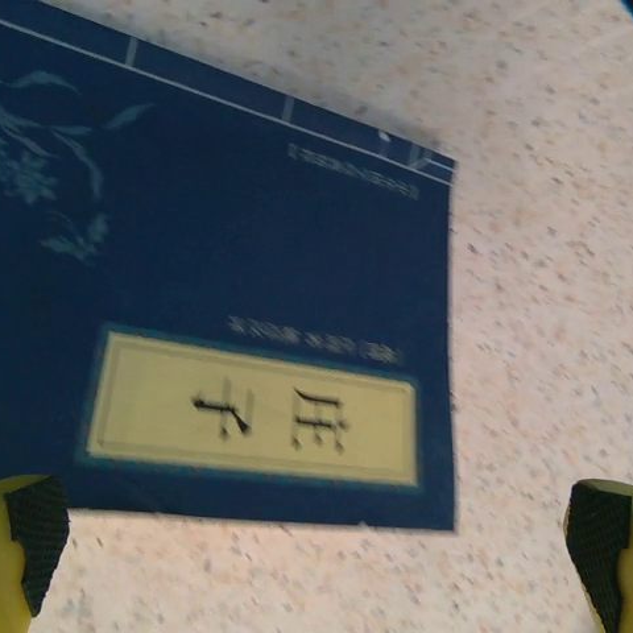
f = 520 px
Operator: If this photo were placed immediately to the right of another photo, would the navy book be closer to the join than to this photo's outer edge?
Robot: yes
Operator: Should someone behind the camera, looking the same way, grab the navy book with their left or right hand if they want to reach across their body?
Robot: right
